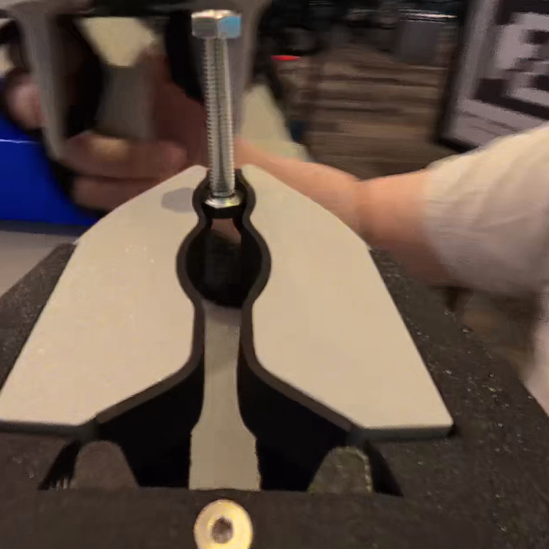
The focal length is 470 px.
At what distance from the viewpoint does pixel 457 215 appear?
367 mm

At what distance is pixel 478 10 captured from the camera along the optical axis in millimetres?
666

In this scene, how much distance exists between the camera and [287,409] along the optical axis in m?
0.073

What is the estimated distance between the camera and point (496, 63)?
68.4cm

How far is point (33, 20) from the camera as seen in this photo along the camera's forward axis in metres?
0.107

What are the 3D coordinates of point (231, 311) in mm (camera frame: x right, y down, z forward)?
(-41, 30, 443)

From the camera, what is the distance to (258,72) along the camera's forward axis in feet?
5.274

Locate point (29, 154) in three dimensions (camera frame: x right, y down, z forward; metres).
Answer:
(-0.239, -0.118, 0.428)

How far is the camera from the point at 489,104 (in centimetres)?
72.0

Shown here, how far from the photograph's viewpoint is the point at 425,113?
3092mm

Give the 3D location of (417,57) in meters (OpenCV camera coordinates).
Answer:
(1.259, -1.958, 4.095)

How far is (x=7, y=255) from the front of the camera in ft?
1.475

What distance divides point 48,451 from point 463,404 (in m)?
0.057
